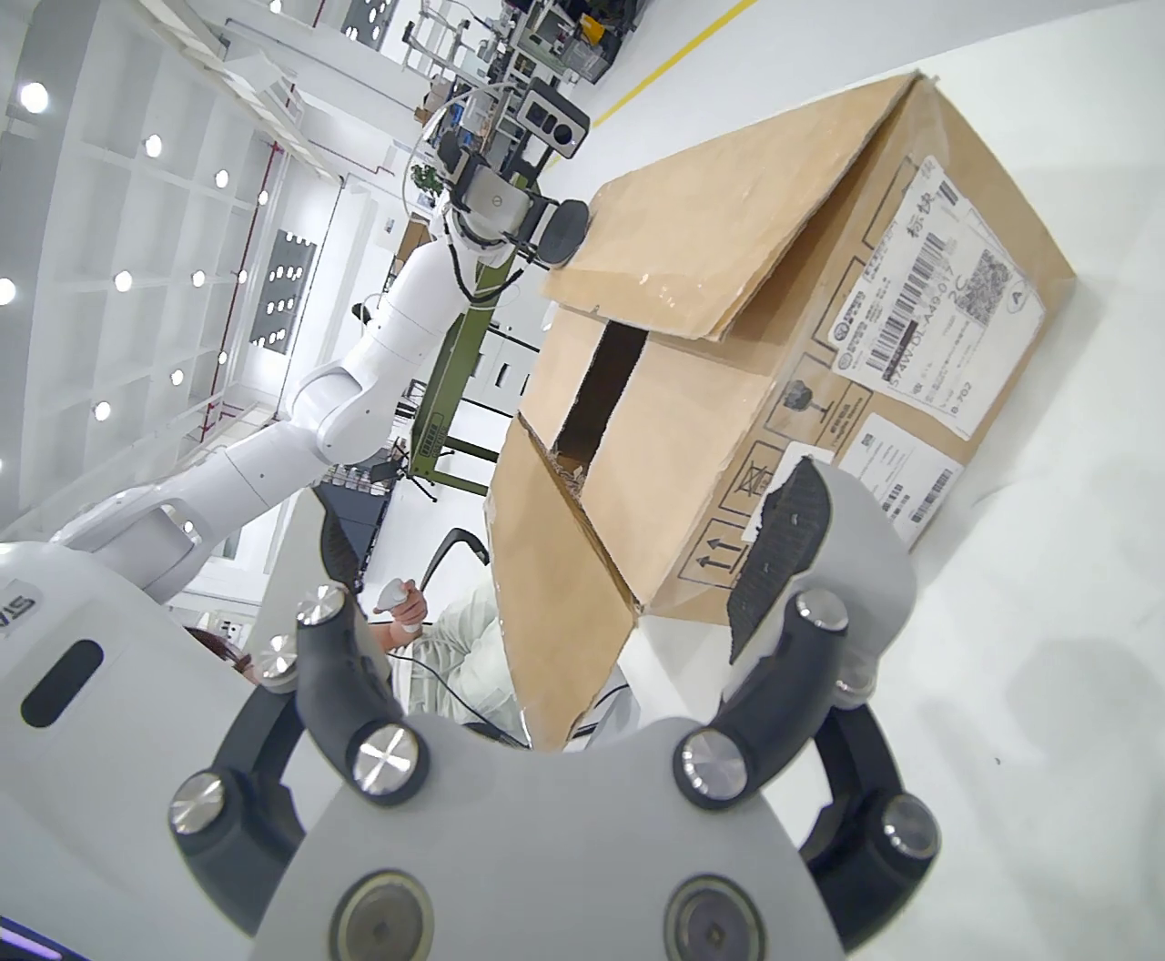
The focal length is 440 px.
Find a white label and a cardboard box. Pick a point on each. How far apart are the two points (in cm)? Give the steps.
White label: pixel (940, 315), depth ~ 17.5 cm
Cardboard box: pixel (835, 278), depth ~ 15.5 cm
Offset across the image ~ 6.2 cm
Depth offset = 17.5 - 15.5 = 2.0 cm
Distance = sqrt(offset across the image**2 + depth offset**2) = sqrt(6.2**2 + 2.0**2) = 6.5 cm
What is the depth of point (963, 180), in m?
0.15
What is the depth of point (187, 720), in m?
0.30
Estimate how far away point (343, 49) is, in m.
4.89
